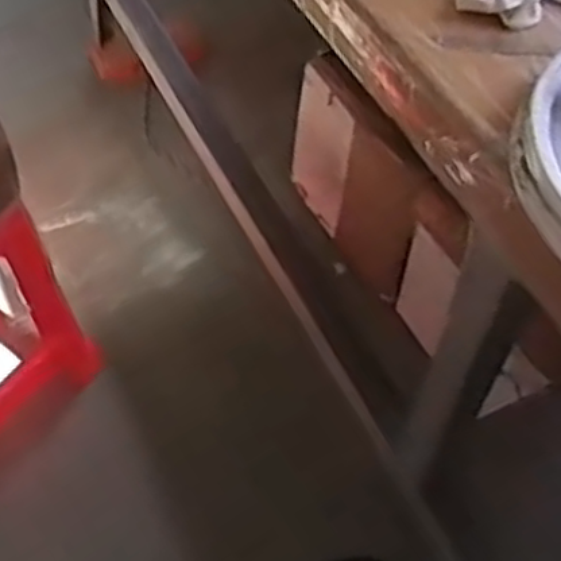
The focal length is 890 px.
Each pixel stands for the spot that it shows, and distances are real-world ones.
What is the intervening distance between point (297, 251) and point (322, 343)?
5.81 inches

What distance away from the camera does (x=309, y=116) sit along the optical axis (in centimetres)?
155.1

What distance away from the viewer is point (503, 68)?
753mm

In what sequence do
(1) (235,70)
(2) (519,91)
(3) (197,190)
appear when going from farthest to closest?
(1) (235,70)
(3) (197,190)
(2) (519,91)

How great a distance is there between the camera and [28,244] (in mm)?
1209

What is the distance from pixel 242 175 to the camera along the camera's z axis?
4.633ft

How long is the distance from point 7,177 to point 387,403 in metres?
0.563

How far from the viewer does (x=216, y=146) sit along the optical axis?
1.448 metres

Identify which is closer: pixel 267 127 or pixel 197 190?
pixel 197 190

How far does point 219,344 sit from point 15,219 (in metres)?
0.516

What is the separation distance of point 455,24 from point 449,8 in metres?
0.025

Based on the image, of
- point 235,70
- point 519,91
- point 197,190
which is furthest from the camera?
point 235,70

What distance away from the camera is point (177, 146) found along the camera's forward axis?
5.724 ft

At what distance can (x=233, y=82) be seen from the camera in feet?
6.729

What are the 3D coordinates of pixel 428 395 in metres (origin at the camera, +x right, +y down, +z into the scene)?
(0.174, 0.133, 1.089)

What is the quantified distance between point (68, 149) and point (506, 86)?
53.25 inches

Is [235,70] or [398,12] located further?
[235,70]

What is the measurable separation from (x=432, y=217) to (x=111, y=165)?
829 millimetres

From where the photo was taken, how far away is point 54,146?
6.317 ft

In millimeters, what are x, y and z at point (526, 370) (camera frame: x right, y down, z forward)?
(341, 120, 1280)

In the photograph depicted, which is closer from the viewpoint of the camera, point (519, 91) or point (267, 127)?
point (519, 91)

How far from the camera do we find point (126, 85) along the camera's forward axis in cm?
184.2

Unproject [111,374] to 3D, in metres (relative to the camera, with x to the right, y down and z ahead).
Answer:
(-0.275, 0.148, 1.453)
